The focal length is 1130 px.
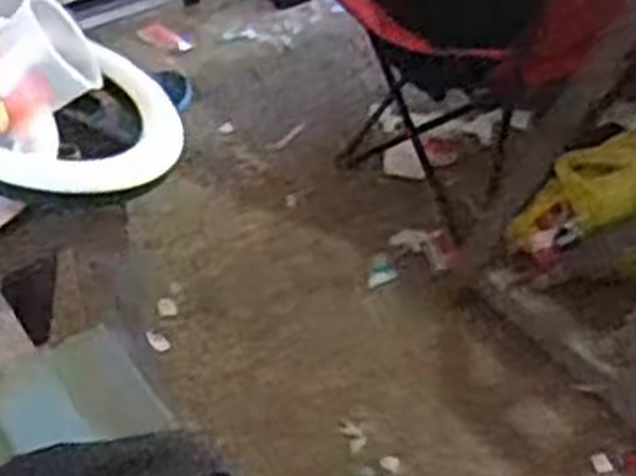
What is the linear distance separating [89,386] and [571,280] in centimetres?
182.9

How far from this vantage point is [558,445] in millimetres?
1888

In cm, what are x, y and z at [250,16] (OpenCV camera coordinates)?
(-16.6, -54.7, 279.0)

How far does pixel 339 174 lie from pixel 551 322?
0.629 meters

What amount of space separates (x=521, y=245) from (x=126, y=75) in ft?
4.258

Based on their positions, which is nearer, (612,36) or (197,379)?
(612,36)

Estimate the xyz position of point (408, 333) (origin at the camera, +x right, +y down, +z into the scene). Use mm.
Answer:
(151, 163, 1973)

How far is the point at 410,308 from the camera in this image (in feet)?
6.570

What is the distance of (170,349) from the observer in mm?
2018

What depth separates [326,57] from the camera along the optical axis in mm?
2539

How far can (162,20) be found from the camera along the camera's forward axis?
2783 mm

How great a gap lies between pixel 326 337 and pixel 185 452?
56.74 inches

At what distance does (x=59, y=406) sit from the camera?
74.4 centimetres

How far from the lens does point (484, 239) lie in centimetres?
211.1

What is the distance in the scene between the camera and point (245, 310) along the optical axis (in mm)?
2159

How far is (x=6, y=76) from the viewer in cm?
81.6

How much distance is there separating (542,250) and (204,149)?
0.798 meters

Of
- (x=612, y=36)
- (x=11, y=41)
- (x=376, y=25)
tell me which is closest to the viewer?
(x=11, y=41)

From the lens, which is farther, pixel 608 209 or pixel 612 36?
pixel 608 209

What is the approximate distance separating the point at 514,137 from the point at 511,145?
0.026 m

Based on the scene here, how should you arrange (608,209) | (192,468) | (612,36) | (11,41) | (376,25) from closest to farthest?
(192,468) → (11,41) → (612,36) → (376,25) → (608,209)

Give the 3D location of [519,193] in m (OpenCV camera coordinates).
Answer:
(0.348, -0.078, 2.038)

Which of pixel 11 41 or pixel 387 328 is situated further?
pixel 387 328
